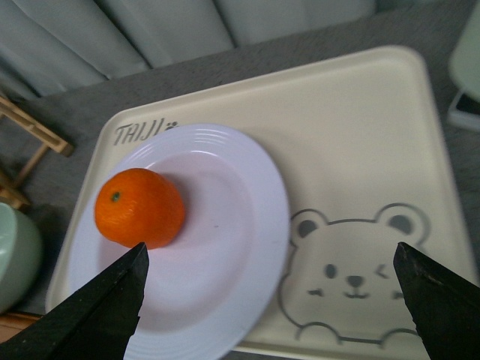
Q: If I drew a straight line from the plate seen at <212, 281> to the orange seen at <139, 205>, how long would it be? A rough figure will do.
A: 89 mm
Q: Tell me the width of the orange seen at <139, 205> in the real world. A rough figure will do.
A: 77 mm
